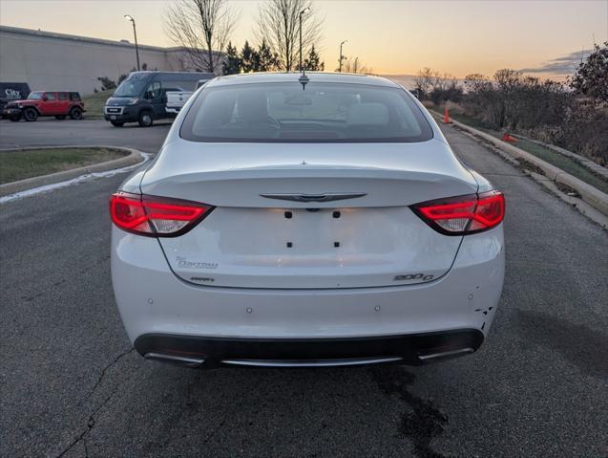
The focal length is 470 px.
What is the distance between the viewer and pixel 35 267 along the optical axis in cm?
443

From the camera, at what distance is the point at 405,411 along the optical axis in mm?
2480

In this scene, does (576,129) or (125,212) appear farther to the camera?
(576,129)

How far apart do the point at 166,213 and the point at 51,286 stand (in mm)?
2581

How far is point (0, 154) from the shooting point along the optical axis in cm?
1124

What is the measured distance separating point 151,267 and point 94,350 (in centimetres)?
135

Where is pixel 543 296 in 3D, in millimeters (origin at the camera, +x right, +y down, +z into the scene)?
(1995, 564, 3873)

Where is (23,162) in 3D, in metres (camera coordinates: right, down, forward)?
(-5.95, -1.42, 9.87)

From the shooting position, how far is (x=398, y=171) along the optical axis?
6.79ft

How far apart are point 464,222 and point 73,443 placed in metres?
2.13

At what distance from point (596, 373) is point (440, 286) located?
1.50 m

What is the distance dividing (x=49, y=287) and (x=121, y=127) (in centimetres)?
1988

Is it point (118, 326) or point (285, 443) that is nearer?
point (285, 443)

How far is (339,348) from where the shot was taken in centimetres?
208

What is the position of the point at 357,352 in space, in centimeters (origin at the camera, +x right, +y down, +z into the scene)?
(24, 56, 210)

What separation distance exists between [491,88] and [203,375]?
70.1 ft

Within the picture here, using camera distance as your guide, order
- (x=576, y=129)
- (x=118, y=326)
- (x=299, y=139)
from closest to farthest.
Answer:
(x=299, y=139)
(x=118, y=326)
(x=576, y=129)

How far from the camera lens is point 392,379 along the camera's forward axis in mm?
2783

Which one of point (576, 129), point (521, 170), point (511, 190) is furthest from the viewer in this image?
point (576, 129)

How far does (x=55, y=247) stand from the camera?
498 cm

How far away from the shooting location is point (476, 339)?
223cm

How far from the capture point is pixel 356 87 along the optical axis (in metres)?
3.33

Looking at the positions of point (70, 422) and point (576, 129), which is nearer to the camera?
point (70, 422)
